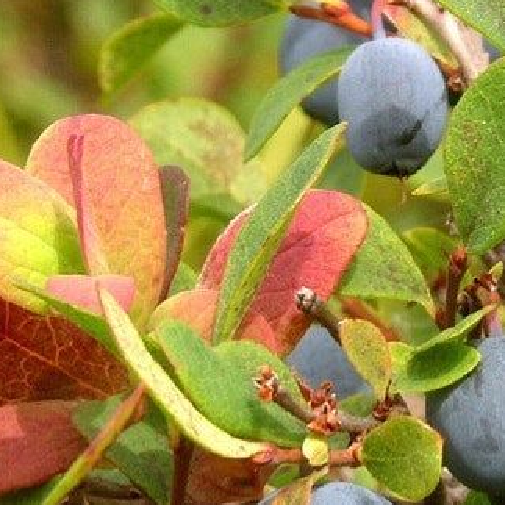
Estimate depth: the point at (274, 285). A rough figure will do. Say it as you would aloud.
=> Fifteen centimetres.
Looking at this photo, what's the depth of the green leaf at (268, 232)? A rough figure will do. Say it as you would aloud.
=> Fourteen centimetres.
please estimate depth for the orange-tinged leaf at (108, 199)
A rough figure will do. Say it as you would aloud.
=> Fifteen centimetres.
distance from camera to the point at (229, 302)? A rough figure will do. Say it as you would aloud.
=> Fourteen centimetres.
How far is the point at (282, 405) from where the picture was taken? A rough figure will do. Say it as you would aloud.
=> Fourteen centimetres.
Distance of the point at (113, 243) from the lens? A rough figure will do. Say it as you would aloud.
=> Fifteen centimetres.
